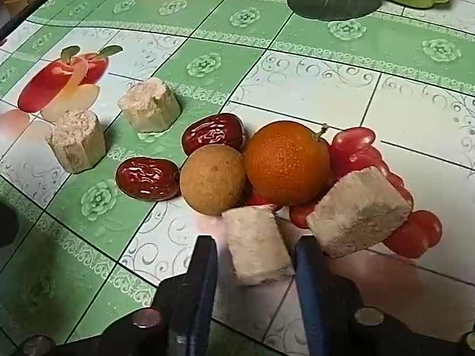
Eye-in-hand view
The pale chunk is approximately 1.8 cm in width.
The span of the pale chunk along its longest direction is 2.6 cm.
The estimated depth of the pale chunk from the camera is 11.3 cm.
